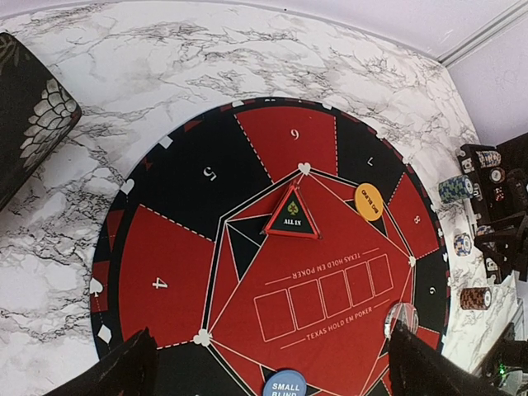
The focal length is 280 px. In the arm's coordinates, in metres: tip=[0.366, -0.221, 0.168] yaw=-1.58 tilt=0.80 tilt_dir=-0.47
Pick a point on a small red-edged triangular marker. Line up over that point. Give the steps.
Small red-edged triangular marker: at (292, 220)
Where the gripper would land: (200, 307)
Offset right in the picture ≈ 0.092 m
Offset up in the picture ≈ 0.086 m
Picture right, in the arm's axes = (cos(yaw), sin(yaw)) = (cos(-1.58), sin(-1.58)) = (-0.009, -1.000)
Picture up, in the arm's axes = (-sin(yaw), cos(yaw)) = (1.000, -0.009)
Move = offset right × picture right + offset up × picture up = 0.092 × (-0.009, -1.000) + 0.086 × (1.000, -0.009) = (0.085, -0.093) m
New position = tip + move = (0.366, -0.221) + (0.085, -0.093) = (0.451, -0.314) m
Distance to move = √(0.085² + (-0.093)²) = 0.126 m
Lined up already (within 0.02 m)? 0.126 ≥ 0.02, so no
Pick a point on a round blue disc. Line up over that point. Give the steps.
Round blue disc: at (286, 383)
Where the gripper would land: (200, 307)
Offset right in the picture ≈ 0.083 m
Offset up in the picture ≈ -0.083 m
Picture right, in the arm's axes = (cos(yaw), sin(yaw)) = (cos(-1.58), sin(-1.58)) = (-0.009, -1.000)
Picture up, in the arm's axes = (-sin(yaw), cos(yaw)) = (1.000, -0.009)
Move = offset right × picture right + offset up × picture up = 0.083 × (-0.009, -1.000) + (-0.083) × (1.000, -0.009) = (-0.084, -0.082) m
New position = tip + move = (0.366, -0.221) + (-0.084, -0.082) = (0.282, -0.303) m
Distance to move = √((-0.084)² + (-0.082)²) = 0.117 m
Lined up already (within 0.02 m)? 0.117 ≥ 0.02, so no
